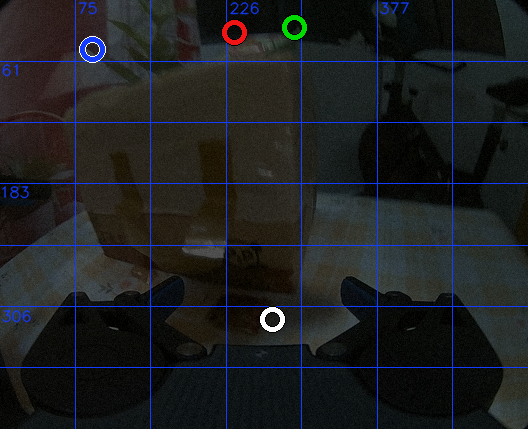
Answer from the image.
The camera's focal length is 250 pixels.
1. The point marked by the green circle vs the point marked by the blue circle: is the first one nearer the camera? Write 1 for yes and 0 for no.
0
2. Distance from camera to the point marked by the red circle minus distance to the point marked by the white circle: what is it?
Approximately 34.7 inches.
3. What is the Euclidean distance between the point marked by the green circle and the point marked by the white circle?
~61.4 inches
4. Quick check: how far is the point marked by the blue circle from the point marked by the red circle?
The distance is about 37.3 inches.
